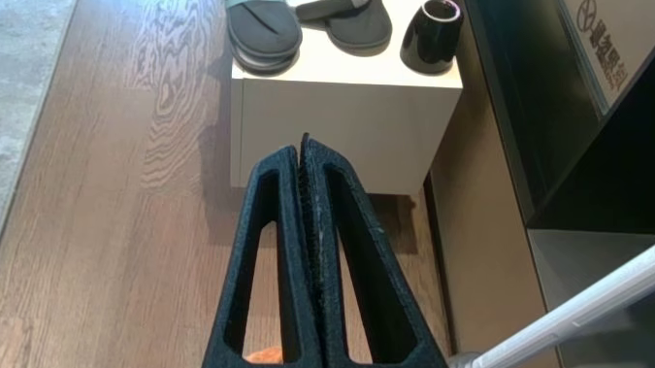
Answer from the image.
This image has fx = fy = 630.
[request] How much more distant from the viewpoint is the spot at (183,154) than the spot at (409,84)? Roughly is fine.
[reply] about 0.3 metres
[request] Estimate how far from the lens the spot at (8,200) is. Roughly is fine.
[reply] about 1.3 metres
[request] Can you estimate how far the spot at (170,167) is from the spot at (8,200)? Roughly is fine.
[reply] about 0.4 metres
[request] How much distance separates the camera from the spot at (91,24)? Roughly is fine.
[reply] about 1.6 metres
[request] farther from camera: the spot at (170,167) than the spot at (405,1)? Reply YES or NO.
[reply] YES
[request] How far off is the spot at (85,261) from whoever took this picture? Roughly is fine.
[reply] about 1.2 metres
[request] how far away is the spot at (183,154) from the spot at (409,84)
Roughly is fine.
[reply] about 0.6 metres
